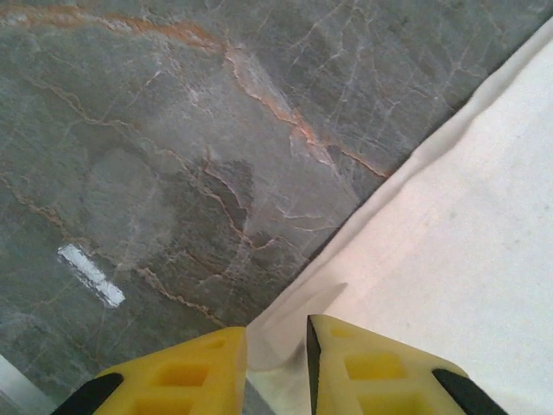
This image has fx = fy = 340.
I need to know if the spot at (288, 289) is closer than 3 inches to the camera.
No
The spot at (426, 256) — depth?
Approx. 5.1 inches
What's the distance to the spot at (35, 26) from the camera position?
Approx. 4.1 inches
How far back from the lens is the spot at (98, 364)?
Approx. 4.4 inches
